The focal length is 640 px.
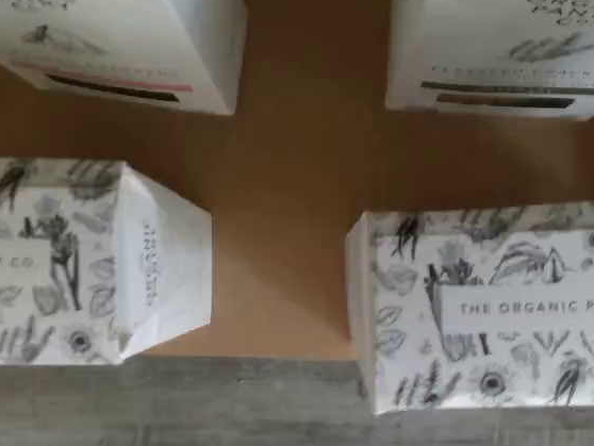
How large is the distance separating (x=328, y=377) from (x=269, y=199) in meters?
0.14

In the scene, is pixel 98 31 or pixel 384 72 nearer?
pixel 98 31

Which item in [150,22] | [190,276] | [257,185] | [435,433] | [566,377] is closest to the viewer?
[566,377]

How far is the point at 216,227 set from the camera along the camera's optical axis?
38.7cm

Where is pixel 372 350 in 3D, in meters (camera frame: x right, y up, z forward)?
(0.023, -0.040, 0.198)

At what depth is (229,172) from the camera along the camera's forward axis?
0.39 meters

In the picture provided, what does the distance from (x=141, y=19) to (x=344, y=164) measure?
16.8cm

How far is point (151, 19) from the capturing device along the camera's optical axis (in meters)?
0.25

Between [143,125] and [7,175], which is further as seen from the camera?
[143,125]

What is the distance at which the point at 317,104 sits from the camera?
389 millimetres

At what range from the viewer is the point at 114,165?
0.674ft

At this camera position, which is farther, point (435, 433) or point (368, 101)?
point (435, 433)

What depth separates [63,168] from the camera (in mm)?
205

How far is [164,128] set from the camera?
0.39 m

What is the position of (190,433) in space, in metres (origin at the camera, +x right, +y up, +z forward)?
(-0.074, -0.146, 0.446)

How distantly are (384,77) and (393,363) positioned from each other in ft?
0.77

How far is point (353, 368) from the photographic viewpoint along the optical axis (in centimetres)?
45.0

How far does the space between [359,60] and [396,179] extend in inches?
2.97

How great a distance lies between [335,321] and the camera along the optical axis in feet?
1.25

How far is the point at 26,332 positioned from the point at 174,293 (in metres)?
0.07

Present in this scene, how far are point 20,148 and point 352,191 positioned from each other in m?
0.20

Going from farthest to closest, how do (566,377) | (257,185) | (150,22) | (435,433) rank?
(435,433) → (257,185) → (150,22) → (566,377)

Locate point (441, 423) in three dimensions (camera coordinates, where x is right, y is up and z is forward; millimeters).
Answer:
(101, -140, 444)
